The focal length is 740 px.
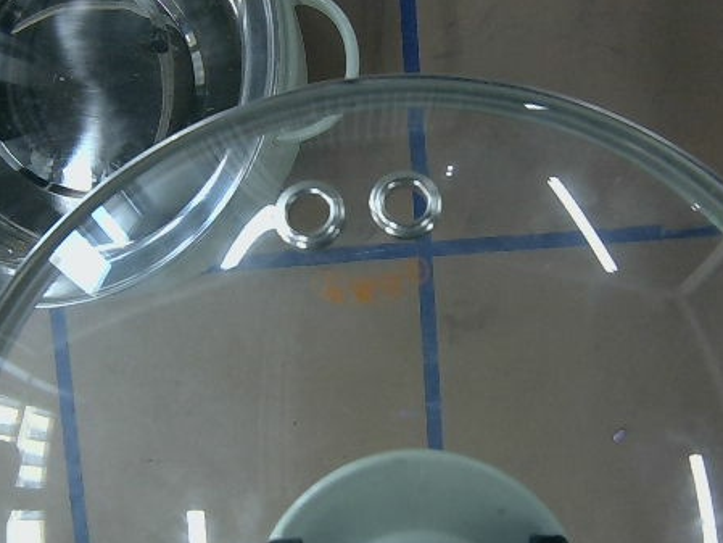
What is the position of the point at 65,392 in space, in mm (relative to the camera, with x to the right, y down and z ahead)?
(-85, 35, 214)

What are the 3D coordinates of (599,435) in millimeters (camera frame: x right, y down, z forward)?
(147, 101, 455)

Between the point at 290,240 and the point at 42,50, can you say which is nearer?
the point at 290,240

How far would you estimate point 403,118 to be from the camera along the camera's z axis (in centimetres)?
19.8

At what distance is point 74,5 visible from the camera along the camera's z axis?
435 mm

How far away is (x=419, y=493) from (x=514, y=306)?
0.33m

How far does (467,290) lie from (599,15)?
0.19 m

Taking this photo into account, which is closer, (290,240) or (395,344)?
(290,240)

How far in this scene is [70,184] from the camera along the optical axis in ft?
1.46

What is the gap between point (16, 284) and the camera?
0.20 meters

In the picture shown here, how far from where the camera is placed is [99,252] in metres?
0.20

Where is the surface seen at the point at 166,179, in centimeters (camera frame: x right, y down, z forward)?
(-5.1, -2.4, 19.7)

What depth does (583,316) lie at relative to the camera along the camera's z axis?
1.473 feet

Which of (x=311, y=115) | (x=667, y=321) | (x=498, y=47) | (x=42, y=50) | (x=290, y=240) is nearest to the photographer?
(x=311, y=115)

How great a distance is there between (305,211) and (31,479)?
108 millimetres

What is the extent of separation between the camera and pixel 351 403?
17.30 inches

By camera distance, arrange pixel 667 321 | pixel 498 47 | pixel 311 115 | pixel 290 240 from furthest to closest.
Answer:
pixel 498 47
pixel 667 321
pixel 290 240
pixel 311 115

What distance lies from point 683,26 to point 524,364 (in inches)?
9.13

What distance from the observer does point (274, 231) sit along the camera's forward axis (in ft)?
0.74

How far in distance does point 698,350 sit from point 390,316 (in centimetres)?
17.8

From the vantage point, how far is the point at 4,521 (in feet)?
0.66

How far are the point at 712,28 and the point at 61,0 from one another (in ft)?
1.28

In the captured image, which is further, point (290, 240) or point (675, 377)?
point (675, 377)
